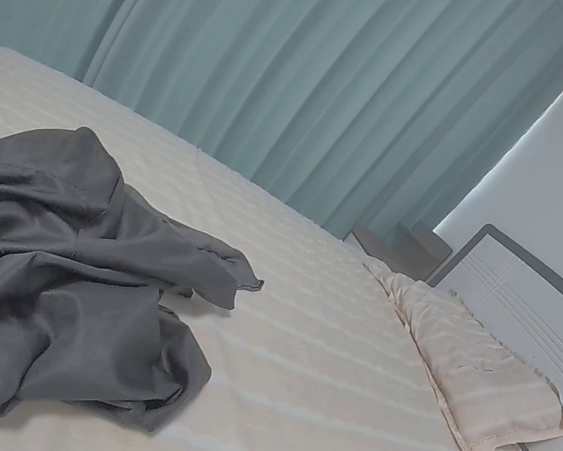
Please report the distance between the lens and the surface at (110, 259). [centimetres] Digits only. 25.1
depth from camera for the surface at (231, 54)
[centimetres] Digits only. 125.8
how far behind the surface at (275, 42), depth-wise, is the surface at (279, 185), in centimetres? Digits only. 22.2
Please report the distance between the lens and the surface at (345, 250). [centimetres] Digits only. 111.9
